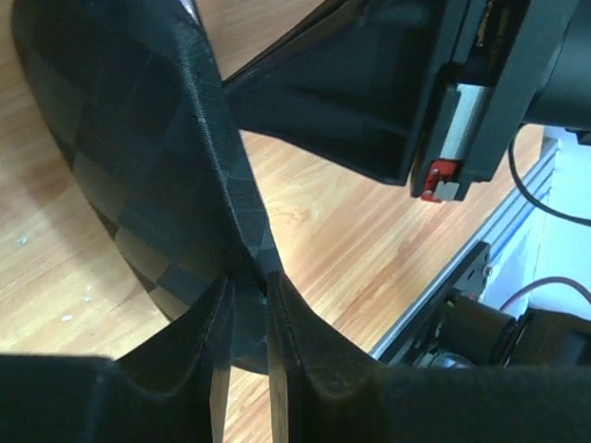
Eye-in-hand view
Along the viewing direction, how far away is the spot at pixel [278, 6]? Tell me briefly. From the lens, the spot at pixel [278, 6] is about 22.8 centimetres away.
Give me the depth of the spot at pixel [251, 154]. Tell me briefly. The depth of the spot at pixel [251, 154] is 24.5 centimetres.
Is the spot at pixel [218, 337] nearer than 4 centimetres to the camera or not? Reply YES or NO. NO
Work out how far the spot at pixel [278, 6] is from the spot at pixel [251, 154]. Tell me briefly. Going straight from the spot at pixel [278, 6] to the spot at pixel [251, 154] covers 6.9 centimetres.
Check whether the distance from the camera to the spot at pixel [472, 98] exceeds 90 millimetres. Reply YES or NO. YES
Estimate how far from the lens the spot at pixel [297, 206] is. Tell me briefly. Relative to the camera, the spot at pixel [297, 206] sits at a depth of 28.8 centimetres.
